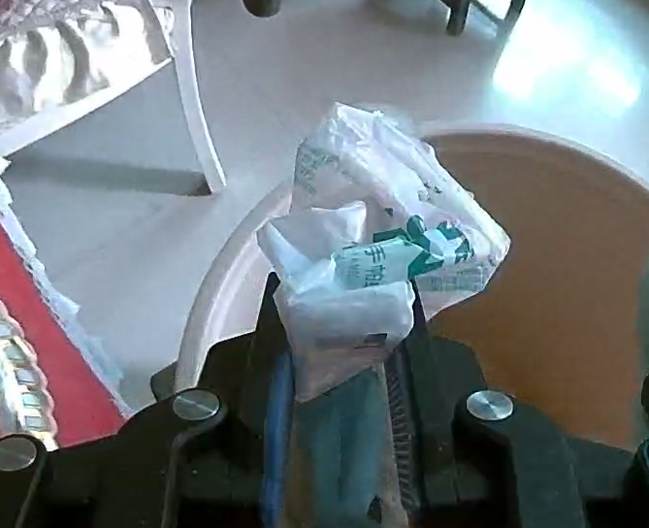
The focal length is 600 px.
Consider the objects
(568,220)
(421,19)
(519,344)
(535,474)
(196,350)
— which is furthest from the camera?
(421,19)

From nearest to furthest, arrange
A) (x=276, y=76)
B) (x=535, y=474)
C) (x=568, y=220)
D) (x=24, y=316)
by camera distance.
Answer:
(x=535, y=474) < (x=24, y=316) < (x=568, y=220) < (x=276, y=76)

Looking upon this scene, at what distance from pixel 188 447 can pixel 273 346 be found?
2.5cm

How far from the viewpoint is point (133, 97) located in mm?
1146

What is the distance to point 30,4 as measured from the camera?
0.638 metres

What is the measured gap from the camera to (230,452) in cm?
8.0

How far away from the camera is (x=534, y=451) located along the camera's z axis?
73 millimetres

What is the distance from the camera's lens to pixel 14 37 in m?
0.615

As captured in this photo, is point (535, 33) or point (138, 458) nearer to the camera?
point (138, 458)

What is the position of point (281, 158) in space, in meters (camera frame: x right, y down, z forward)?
(-0.082, -0.200, 1.128)

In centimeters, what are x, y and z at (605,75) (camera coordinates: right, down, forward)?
(71.0, -45.0, 132.6)

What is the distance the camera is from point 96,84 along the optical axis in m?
0.679

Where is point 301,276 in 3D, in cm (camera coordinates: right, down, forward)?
(-0.4, 0.2, 10.0)

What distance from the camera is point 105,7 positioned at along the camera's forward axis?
2.156ft

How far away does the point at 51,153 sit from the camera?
107.1 cm

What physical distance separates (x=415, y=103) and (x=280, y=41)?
0.335 meters

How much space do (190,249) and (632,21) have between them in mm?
1357

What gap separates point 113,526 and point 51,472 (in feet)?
0.054

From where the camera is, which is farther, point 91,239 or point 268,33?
point 268,33

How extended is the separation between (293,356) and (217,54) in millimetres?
1238

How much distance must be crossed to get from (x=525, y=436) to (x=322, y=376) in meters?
0.041

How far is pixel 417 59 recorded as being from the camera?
4.211 ft

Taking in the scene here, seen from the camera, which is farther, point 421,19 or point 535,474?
point 421,19
